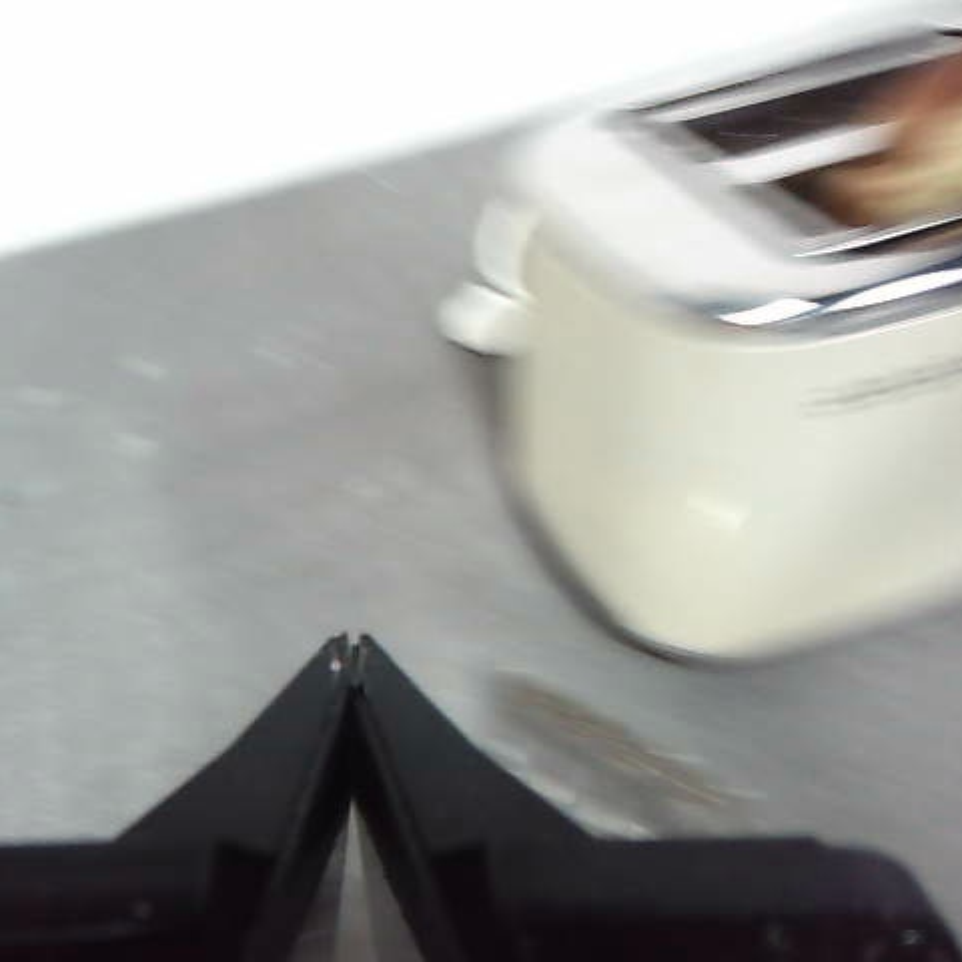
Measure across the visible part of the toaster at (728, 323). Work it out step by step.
Physical span ≈ 22.5 cm
Endpoints: (723, 79), (737, 656)
Span in pixels = √((737 − 723)² + (656 − 79)²) = 577 px
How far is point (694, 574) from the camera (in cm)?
32.8
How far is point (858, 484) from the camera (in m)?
0.302
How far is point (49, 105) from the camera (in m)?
0.632
